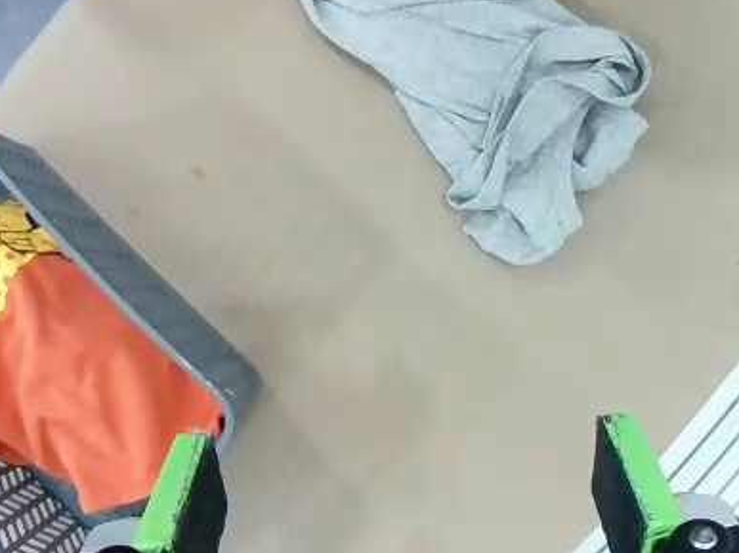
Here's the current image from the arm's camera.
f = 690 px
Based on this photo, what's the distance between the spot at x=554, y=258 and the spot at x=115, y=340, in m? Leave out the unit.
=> 0.314
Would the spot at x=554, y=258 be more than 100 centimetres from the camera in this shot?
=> No
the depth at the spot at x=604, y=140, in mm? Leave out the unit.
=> 457
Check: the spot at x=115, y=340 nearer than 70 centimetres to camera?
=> Yes
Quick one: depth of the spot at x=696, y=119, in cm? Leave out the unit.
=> 48.1
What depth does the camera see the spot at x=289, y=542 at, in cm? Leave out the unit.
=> 50.9
